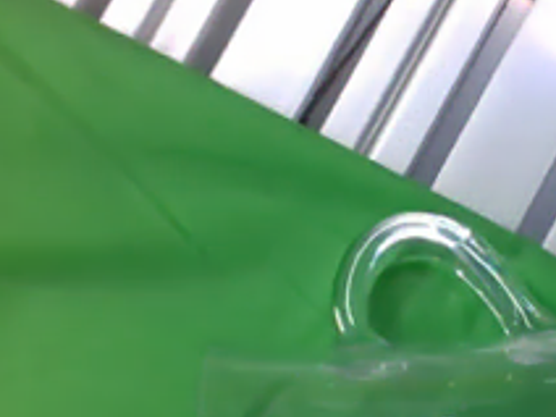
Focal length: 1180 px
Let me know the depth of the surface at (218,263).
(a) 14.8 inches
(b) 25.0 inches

a

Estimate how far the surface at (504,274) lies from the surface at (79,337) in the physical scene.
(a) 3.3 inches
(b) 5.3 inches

b

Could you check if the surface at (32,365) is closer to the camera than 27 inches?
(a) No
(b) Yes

b

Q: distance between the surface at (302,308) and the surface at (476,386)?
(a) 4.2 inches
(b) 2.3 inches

b

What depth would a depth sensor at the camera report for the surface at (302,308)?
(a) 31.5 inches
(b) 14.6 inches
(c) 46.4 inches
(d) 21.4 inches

b

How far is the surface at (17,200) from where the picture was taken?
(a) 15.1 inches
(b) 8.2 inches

a

